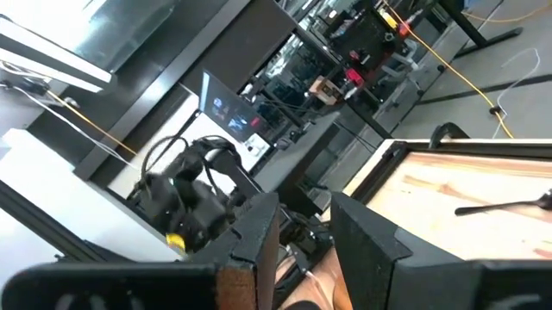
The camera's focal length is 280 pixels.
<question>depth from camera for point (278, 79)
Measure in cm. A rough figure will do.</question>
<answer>347 centimetres or so.</answer>
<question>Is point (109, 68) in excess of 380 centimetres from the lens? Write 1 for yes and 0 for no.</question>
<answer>0</answer>
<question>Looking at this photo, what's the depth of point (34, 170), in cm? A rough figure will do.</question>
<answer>About 295 centimetres.</answer>
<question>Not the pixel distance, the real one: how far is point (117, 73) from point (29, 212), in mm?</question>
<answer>The distance is about 2991 millimetres.</answer>
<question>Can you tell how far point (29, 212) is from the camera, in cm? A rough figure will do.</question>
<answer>Close to 61 centimetres.</answer>
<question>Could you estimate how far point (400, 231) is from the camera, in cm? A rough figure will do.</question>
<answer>Its depth is about 7 centimetres.</answer>
